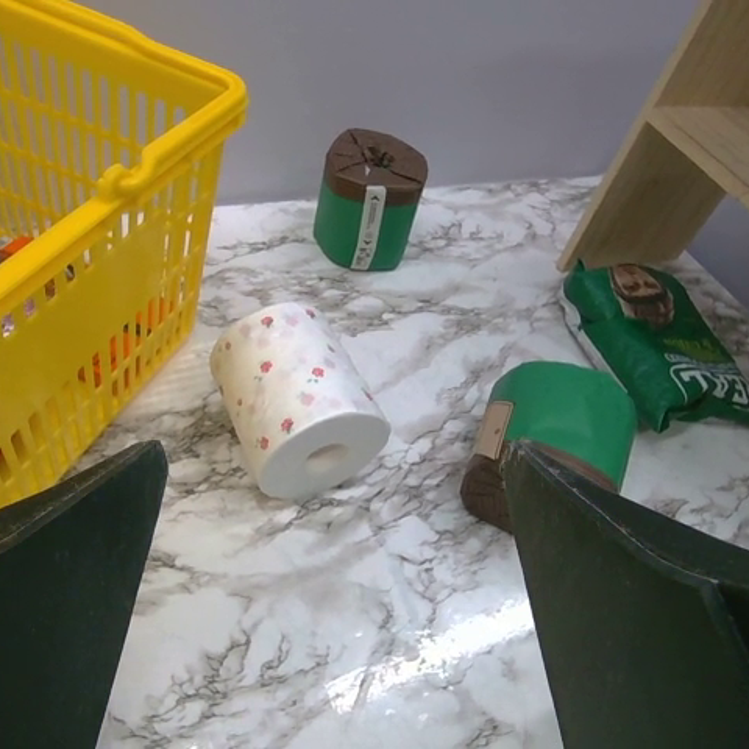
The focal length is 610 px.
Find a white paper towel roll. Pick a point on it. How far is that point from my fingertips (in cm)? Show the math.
Where the fingertips would meet: pixel (332, 459), depth ≈ 14.9 cm
White paper towel roll: pixel (311, 425), depth ≈ 41.7 cm
Ahead = object depth − fingertip depth = 41.7 − 14.9 = 26.8 cm
Right of the fingertips ≈ -2.6 cm
Down from the fingertips ≈ 1.1 cm
Total distance = √(ahead² + right² + down²) = √(26.8² + (-2.6)² + 1.1²) = 26.9 cm
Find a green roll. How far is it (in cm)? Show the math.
Location: (373, 172)
Edge pixels: (347, 267), (385, 134)
Size in the image = √((385 − 347)² + (267 − 134)²) = 138 px
True size ≈ 15.0 cm
Distance = focal length × true size / size in the image = 610 × 15.0 / 138 = 66.3 cm
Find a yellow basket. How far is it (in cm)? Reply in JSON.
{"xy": [16, 117], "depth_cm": 50.1}
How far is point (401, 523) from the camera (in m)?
0.50
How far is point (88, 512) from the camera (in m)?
0.11
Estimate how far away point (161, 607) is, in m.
0.42
